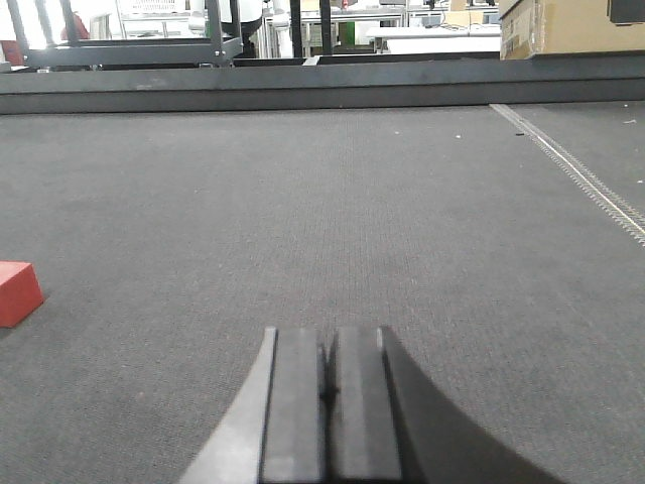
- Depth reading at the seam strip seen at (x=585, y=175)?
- 58.0 centimetres
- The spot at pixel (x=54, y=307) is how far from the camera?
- 37.9 centimetres
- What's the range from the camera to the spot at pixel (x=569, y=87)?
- 89.2 centimetres
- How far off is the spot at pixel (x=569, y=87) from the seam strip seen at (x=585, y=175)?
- 38.8 centimetres
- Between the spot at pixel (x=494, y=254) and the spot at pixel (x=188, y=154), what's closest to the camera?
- the spot at pixel (x=494, y=254)
